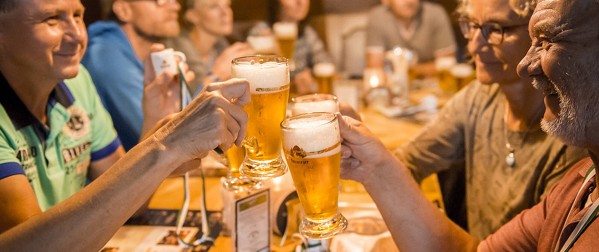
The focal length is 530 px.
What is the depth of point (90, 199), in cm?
66.0
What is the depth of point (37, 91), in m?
0.887
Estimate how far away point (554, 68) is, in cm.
67.2
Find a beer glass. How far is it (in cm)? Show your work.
Pixel: (316, 171)
Edge pixels: (308, 113), (324, 237)
Apparent size = sqrt((324 - 308)^2 + (237 - 113)^2) = 125 px
Real size: about 15.9 cm
Depth = focal length * real size / apparent size = 530 * 15.9 / 125 = 67.4 cm
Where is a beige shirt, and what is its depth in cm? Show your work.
Pixel: (487, 157)
Edge pixels: (426, 126), (550, 187)
Apparent size = sqrt((550 - 426)^2 + (187 - 126)^2) = 138 px
Real size: about 28.3 cm
Depth = focal length * real size / apparent size = 530 * 28.3 / 138 = 108.7 cm
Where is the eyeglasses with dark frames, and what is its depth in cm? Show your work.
Pixel: (486, 30)
Edge pixels: (459, 27), (527, 25)
Apparent size = sqrt((527 - 459)^2 + (27 - 25)^2) = 68 px
Real size: about 12.5 cm
Depth = focal length * real size / apparent size = 530 * 12.5 / 68 = 97.4 cm
